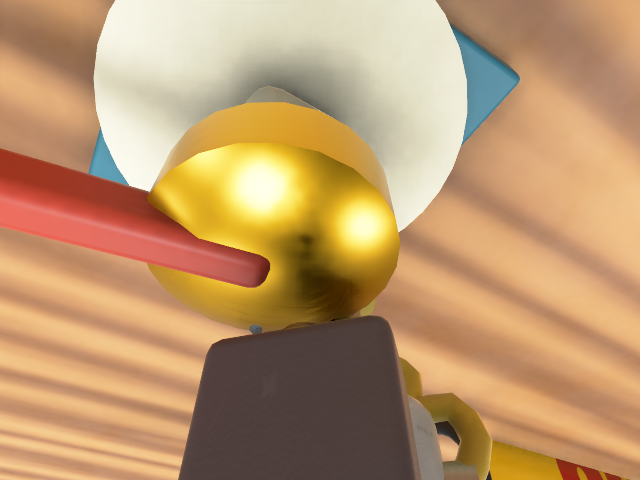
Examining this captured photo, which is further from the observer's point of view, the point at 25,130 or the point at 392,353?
the point at 25,130

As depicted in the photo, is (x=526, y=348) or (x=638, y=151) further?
(x=526, y=348)

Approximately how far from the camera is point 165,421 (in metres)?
0.307

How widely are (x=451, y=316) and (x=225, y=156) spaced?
182 millimetres

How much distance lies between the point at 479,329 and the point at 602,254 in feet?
0.239

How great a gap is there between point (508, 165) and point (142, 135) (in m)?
0.135

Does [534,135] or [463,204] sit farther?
[463,204]

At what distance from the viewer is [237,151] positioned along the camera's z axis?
78 millimetres

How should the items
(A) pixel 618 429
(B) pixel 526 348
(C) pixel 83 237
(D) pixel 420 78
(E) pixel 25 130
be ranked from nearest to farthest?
(C) pixel 83 237
(D) pixel 420 78
(E) pixel 25 130
(B) pixel 526 348
(A) pixel 618 429

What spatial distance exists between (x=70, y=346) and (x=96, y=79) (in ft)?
0.586

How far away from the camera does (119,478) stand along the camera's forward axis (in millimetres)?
383

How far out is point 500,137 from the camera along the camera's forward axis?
154 mm

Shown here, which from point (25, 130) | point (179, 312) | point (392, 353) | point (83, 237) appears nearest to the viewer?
point (392, 353)

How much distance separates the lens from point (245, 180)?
79mm

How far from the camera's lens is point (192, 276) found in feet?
0.304

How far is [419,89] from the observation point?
0.128 meters

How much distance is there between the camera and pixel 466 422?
0.283 feet

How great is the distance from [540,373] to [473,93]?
21.2cm

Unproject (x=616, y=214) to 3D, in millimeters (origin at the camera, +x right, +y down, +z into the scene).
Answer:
(129, -11, 180)

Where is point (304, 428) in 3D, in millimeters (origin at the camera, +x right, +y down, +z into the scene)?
(-2, 25, 55)

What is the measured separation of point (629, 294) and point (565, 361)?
64 millimetres

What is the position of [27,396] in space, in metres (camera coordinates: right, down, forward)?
(-0.198, 0.106, 0.280)

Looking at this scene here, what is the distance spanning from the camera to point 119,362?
0.253 m
